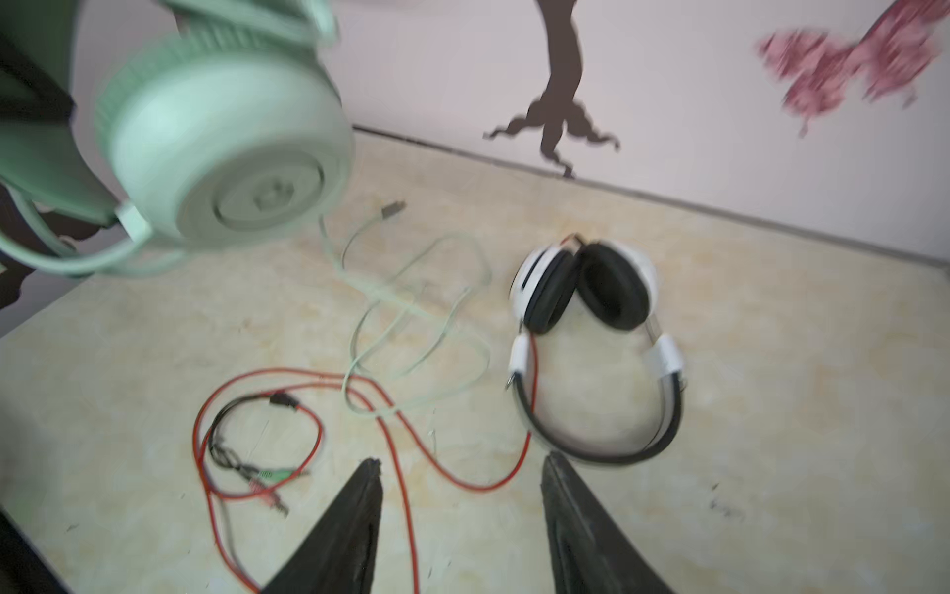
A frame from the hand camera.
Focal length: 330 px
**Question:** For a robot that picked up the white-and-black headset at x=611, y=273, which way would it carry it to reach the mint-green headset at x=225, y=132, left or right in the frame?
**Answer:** Left.

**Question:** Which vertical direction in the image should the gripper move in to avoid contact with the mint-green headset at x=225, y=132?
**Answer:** Down.

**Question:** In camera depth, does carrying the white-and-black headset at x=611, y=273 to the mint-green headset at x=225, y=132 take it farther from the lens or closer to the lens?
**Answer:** Closer.

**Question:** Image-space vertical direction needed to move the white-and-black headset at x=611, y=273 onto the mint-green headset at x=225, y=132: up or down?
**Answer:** Up.

